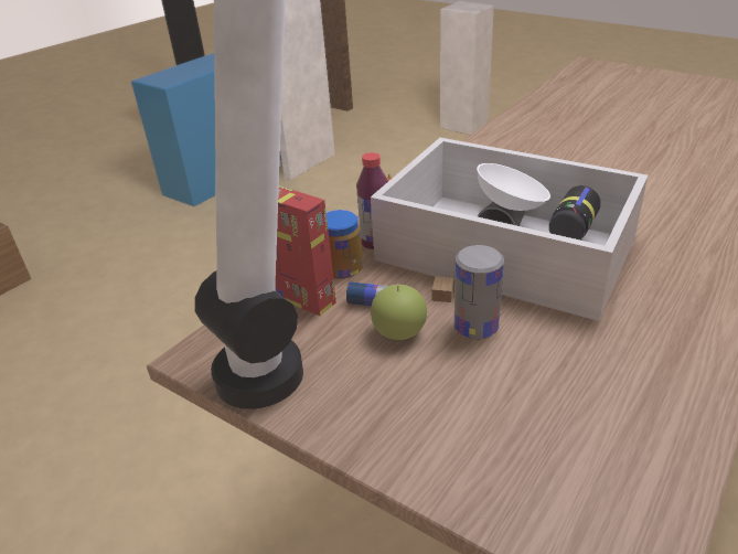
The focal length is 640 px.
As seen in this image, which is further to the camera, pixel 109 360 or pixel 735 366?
pixel 109 360

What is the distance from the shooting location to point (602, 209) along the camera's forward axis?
3.581 ft

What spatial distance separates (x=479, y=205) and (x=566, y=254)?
1.144ft

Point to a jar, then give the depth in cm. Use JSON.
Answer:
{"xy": [575, 213], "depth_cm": 98.7}

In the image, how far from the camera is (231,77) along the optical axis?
2.120 ft

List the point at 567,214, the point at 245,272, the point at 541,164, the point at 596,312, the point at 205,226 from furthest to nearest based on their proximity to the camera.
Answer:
the point at 205,226
the point at 541,164
the point at 567,214
the point at 596,312
the point at 245,272

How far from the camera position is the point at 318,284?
94.2 cm

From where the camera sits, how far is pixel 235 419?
2.722ft

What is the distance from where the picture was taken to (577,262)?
889mm

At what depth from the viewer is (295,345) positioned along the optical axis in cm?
86.8

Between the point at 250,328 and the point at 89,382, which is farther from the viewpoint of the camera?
the point at 89,382

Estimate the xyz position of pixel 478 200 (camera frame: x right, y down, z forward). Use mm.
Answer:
(208, -146, 1214)

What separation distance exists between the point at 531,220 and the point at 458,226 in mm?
259

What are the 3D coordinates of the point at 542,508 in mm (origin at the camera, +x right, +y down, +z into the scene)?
(185, 248, 677)

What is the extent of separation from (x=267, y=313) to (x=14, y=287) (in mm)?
1951

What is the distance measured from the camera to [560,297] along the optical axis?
3.066 ft

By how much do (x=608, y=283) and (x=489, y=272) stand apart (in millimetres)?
198

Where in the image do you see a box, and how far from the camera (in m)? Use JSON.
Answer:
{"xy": [303, 252], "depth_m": 0.917}

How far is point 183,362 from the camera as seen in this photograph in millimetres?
908

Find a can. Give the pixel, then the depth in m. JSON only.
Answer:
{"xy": [478, 291], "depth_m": 0.854}
